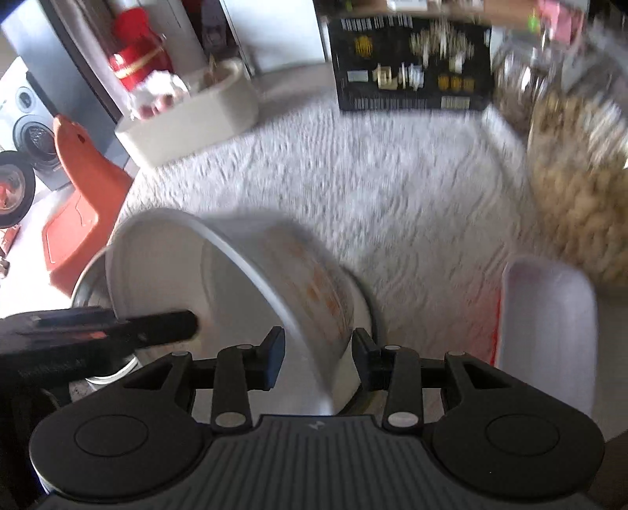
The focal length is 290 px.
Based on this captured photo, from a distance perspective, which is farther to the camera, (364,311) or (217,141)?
(217,141)

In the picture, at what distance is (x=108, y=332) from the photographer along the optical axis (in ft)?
0.365

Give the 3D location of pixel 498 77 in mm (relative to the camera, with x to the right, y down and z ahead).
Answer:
(277, -285, 316)

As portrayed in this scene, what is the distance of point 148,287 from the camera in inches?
5.96

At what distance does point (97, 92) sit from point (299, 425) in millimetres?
1657

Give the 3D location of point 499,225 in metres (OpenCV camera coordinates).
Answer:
(0.210, -0.044, 0.289)

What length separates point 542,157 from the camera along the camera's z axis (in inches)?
8.94

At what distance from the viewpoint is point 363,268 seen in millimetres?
300

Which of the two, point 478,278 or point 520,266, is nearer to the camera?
point 520,266

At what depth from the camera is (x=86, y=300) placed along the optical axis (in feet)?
0.949

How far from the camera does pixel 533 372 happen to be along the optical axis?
0.707 ft

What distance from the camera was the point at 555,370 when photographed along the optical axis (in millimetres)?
209

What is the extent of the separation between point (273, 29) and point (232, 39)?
0.987 ft

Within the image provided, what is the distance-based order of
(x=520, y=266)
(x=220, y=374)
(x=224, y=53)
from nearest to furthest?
(x=220, y=374) < (x=520, y=266) < (x=224, y=53)

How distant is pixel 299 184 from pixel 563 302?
35.4cm

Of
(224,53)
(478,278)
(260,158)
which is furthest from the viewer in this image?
(224,53)

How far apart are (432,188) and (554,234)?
160mm

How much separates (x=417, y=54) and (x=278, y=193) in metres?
0.290

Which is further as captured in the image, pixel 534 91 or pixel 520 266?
pixel 534 91

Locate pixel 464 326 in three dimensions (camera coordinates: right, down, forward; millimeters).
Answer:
(141, 60, 253)

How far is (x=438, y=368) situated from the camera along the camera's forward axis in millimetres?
85

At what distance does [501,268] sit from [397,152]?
20.3 cm

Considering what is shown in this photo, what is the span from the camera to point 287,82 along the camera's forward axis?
4.174ft
